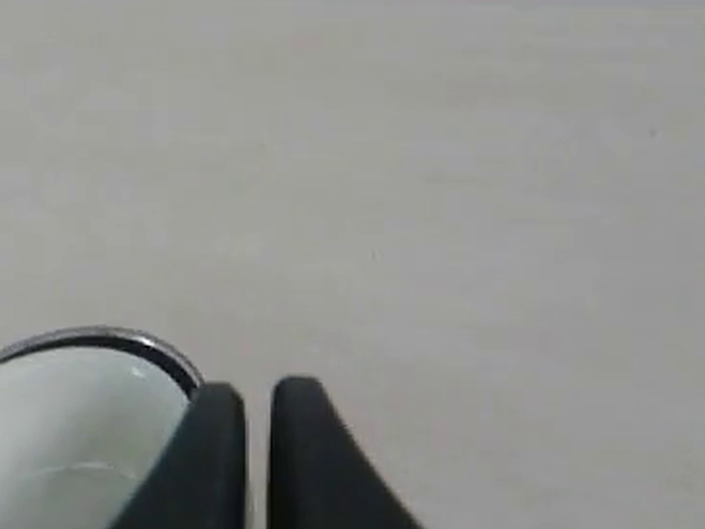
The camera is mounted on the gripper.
Tell me the distance between the camera and the white bowl near (0,512). A rough figure will do. Reply in plain English.
=> The white bowl near (0,512) appears at a camera distance of 354 millimetres.
Tell me the distance between the camera and the surface at (143,437). A rough figure will do. Reply in plain English.
=> The surface at (143,437) appears at a camera distance of 354 millimetres.
Tell me the distance between the camera and the surface at (354,251). A rough figure will do. Reply in plain English.
=> The surface at (354,251) appears at a camera distance of 501 millimetres.
Tell me the distance between the camera and the surface at (95,255). A rough figure will do. Reply in plain English.
=> The surface at (95,255) appears at a camera distance of 530 millimetres.
Tell me the distance between the camera and the surface at (456,0). A rough figure will do. Reply in plain English.
=> The surface at (456,0) appears at a camera distance of 669 millimetres.
Tell me the distance between the camera and the surface at (495,80). A rough figure will do. Reply in plain English.
=> The surface at (495,80) appears at a camera distance of 587 millimetres.
How far from the camera would you say the surface at (576,250) is? A rough figure will do. Reply in plain English.
=> The camera is separated from the surface at (576,250) by 466 millimetres.
Say the depth of the surface at (315,354). A rough figure will do. Reply in plain English.
=> The scene depth at the surface at (315,354) is 453 millimetres.
